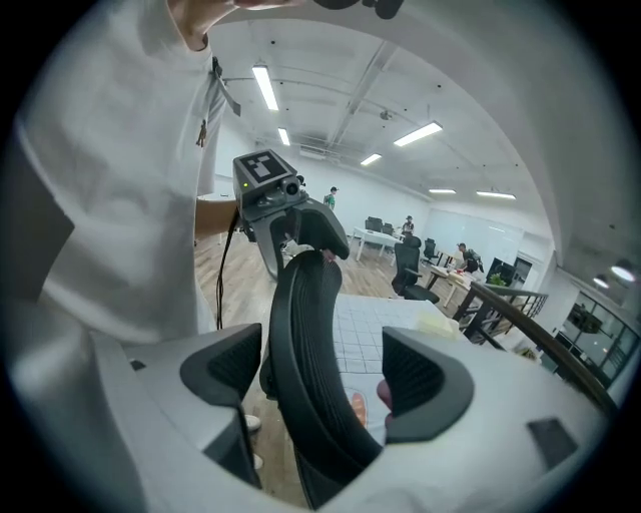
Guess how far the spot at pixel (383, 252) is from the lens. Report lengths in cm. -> From the viewpoint of this photo, the spot at pixel (383, 252) is 511.9 centimetres away.
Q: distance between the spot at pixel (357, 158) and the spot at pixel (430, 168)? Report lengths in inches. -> In the real scene, the spot at pixel (357, 158) and the spot at pixel (430, 168) are separated by 108.7 inches, point to point.
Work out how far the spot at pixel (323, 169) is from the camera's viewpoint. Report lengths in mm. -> The z-distance from the camera to the spot at pixel (323, 169) is 5322 millimetres.
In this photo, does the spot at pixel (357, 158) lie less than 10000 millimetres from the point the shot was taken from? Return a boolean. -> true
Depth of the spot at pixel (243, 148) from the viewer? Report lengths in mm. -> The distance between the lens and the spot at pixel (243, 148) is 4324 millimetres.
